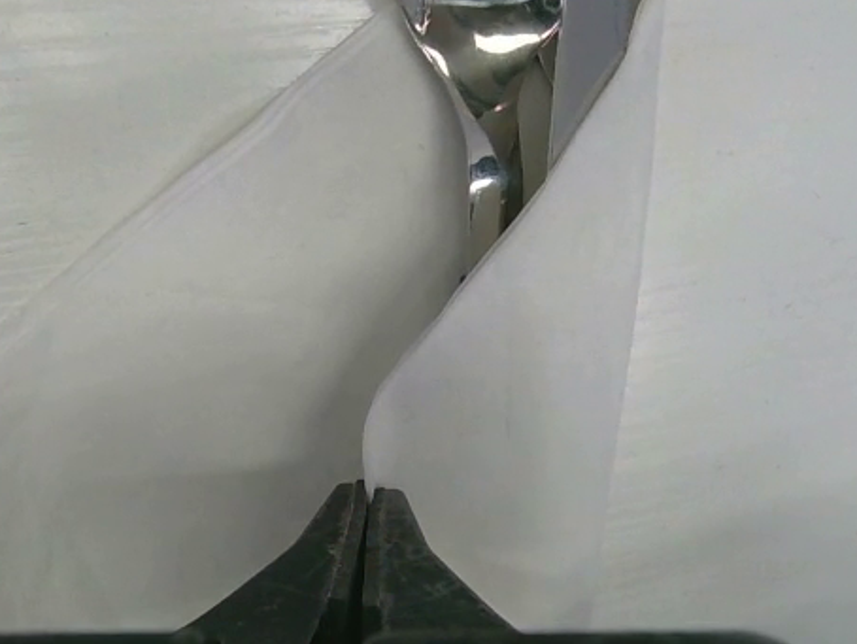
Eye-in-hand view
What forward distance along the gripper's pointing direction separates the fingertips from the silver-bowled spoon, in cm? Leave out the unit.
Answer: 5.9
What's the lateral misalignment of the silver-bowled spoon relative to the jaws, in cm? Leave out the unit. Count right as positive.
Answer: 2.1
